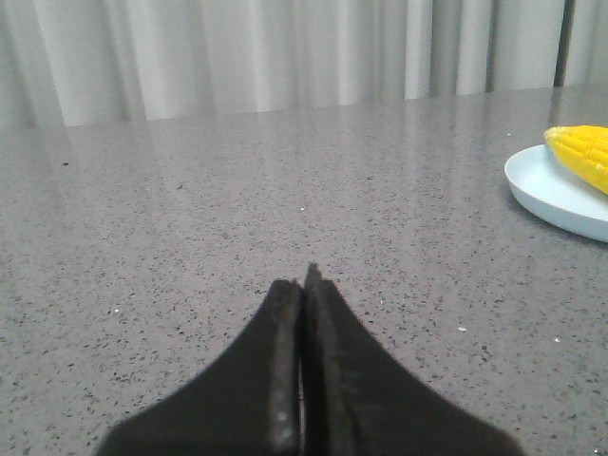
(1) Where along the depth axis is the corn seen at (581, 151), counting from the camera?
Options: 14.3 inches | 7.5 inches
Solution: 14.3 inches
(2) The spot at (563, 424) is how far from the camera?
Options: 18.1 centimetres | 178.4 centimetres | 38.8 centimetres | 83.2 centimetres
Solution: 18.1 centimetres
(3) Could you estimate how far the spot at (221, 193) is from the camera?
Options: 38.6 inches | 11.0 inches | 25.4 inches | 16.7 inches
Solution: 16.7 inches
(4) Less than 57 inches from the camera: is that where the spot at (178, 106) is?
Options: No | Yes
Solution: Yes
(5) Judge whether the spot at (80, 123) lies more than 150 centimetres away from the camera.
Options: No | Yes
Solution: No
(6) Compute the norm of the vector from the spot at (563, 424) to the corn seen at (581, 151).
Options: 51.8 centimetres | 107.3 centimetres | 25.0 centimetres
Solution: 25.0 centimetres
